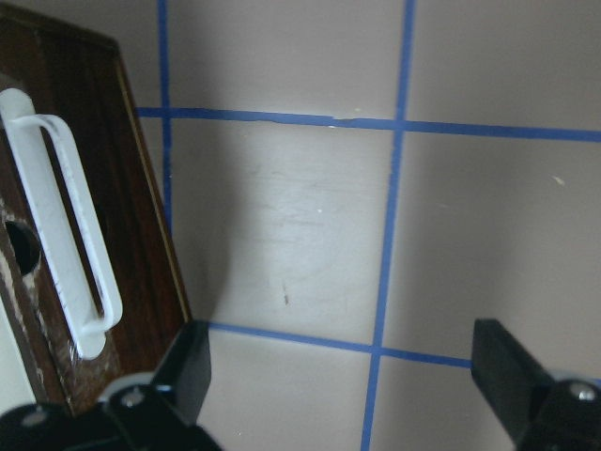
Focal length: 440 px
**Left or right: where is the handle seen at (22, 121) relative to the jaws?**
Aligning the TCP with the handle seen at (22, 121) requires a shift to the left.

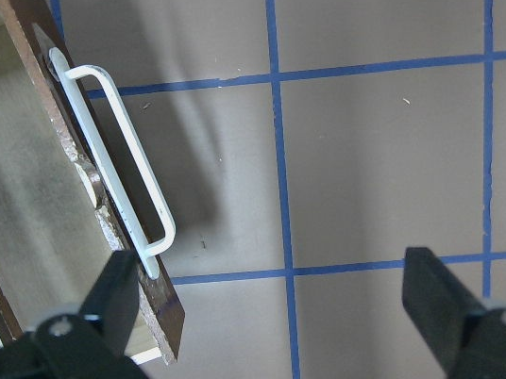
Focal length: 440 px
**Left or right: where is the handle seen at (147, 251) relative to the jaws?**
Aligning the TCP with the handle seen at (147, 251) requires a shift to the left.

